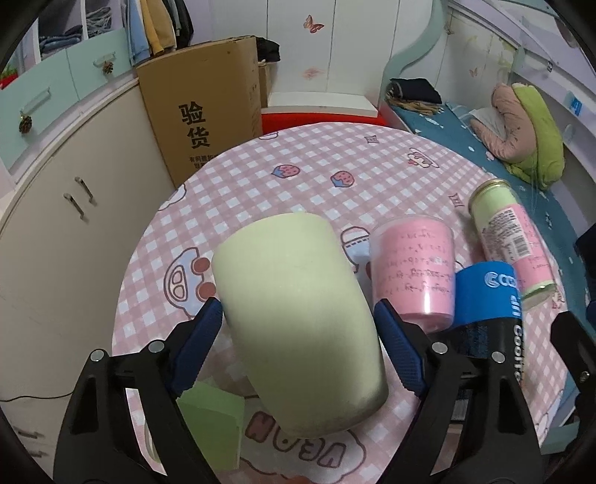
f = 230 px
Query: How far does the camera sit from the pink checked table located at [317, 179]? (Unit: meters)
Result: 0.255
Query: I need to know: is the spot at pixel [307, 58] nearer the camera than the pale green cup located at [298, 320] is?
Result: no
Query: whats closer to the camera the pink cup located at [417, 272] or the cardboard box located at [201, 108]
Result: pink cup
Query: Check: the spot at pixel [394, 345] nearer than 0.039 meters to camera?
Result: no
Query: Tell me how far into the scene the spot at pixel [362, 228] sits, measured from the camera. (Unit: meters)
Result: 0.213
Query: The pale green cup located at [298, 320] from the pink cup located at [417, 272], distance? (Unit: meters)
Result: 0.080
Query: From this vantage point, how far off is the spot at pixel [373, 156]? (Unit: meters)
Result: 0.287
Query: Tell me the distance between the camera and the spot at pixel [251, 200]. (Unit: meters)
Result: 0.233
